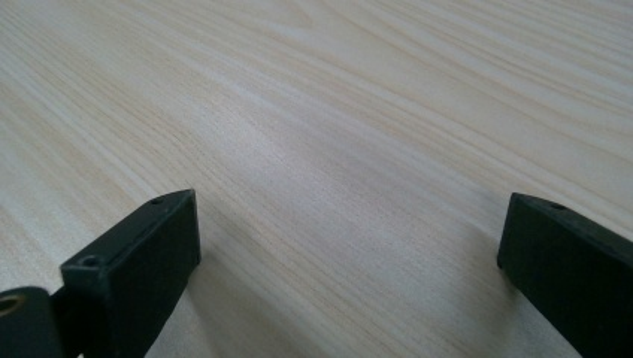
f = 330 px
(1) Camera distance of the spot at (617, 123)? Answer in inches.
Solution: 4.7 inches
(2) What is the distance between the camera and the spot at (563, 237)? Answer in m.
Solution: 0.066 meters
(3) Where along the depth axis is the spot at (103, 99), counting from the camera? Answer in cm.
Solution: 12.9 centimeters
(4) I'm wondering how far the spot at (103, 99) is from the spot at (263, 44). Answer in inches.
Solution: 2.7 inches
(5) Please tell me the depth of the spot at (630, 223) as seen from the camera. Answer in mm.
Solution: 102 millimeters
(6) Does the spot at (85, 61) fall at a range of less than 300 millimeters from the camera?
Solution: yes
